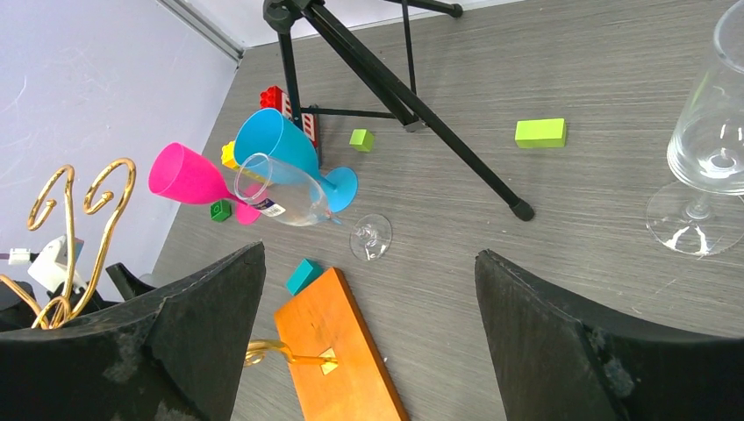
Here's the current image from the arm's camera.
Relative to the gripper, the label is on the left.
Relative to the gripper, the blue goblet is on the left.
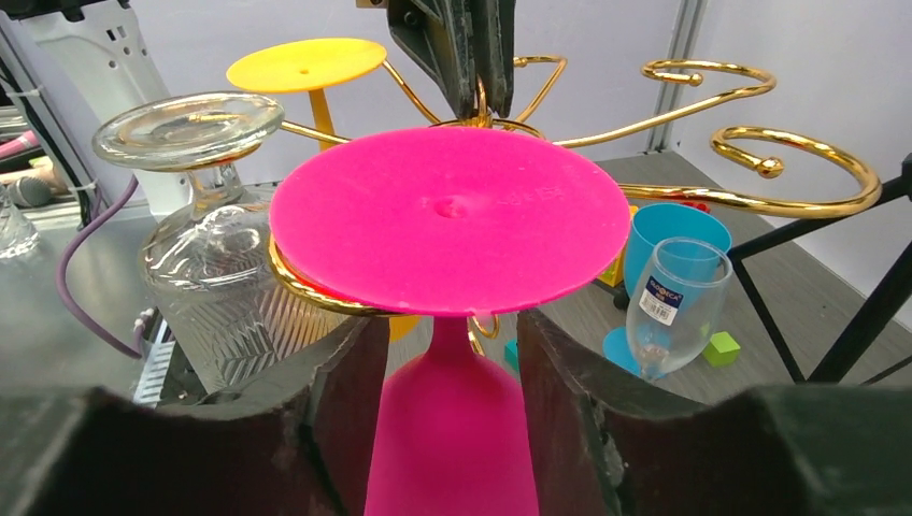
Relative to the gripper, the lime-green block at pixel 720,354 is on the right.
